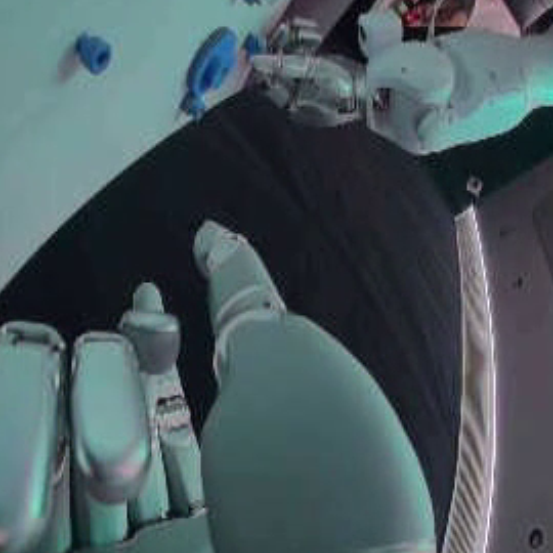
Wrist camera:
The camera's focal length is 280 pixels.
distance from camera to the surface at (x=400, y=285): 123.7cm
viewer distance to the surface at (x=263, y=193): 90.7cm
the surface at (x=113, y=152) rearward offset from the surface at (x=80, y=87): 8.5cm
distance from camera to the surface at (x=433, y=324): 132.9cm
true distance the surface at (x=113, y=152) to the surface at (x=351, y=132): 160.1cm
